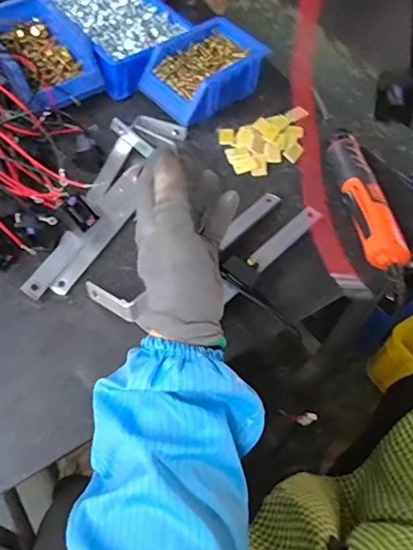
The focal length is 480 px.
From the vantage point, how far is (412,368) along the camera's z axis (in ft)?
3.65

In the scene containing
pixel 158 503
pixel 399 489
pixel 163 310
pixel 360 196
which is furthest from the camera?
pixel 399 489

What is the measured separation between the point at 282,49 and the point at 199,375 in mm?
2149

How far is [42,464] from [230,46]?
57.9 centimetres

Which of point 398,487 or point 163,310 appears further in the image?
point 398,487

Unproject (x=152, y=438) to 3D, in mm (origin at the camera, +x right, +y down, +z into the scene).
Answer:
(-35, 104, 312)

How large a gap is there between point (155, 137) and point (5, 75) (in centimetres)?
20.6

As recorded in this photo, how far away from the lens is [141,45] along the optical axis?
2.219ft

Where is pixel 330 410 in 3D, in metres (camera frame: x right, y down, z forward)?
(0.309, 0.337, 1.242)

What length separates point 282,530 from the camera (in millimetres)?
594

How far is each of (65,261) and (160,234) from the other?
0.23m

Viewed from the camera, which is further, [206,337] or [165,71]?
[165,71]

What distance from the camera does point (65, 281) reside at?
52.2 centimetres

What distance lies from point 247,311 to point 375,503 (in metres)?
0.35

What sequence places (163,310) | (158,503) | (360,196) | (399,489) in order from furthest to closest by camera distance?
1. (399,489)
2. (360,196)
3. (163,310)
4. (158,503)

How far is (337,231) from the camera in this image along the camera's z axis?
58.8cm

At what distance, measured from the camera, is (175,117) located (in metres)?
0.65

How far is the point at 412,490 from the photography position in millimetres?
633

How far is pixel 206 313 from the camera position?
363mm

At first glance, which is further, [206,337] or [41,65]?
[41,65]

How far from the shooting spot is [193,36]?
2.221 ft

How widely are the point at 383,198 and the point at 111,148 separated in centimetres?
34.6

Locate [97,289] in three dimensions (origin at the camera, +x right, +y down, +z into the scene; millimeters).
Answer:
(-114, 15, 499)
